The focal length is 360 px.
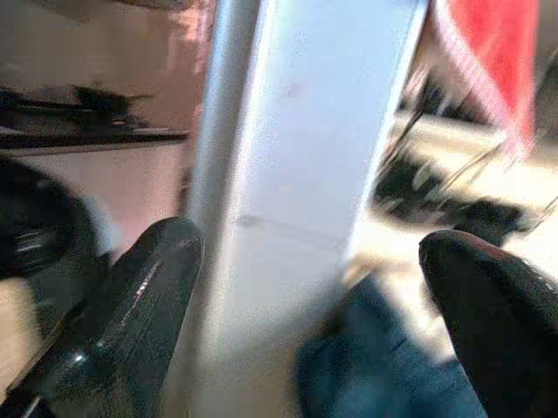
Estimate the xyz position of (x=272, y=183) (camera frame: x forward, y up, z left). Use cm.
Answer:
(36.4, 2.6, 0.9)

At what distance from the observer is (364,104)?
33.2 centimetres

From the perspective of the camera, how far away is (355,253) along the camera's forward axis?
369 mm

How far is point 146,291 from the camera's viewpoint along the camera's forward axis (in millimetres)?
65

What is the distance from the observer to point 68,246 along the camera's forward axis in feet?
0.96

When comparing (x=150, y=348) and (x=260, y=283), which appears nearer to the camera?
(x=150, y=348)

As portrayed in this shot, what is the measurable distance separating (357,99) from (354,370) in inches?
9.59

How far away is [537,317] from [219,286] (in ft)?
1.20

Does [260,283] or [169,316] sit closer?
[169,316]

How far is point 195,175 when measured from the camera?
0.39 m

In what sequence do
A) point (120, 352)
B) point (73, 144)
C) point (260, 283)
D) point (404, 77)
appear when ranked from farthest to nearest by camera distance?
point (73, 144)
point (260, 283)
point (404, 77)
point (120, 352)

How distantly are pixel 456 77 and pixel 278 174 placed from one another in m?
0.21

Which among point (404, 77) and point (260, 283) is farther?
point (260, 283)

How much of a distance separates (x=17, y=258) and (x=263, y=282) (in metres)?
0.23

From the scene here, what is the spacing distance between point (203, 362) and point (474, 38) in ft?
1.50

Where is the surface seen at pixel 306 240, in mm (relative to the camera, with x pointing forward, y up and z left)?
(375, -34, -26)

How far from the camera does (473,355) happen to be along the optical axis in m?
0.08

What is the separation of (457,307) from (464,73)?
34.7 cm

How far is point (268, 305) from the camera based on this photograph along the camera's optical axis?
1.328 feet

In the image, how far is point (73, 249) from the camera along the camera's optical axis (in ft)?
0.95

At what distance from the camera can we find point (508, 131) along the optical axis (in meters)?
0.38

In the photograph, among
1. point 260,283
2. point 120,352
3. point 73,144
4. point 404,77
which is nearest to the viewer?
point 120,352

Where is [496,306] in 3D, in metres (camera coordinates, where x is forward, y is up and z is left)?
(0.070, -0.019, -0.043)
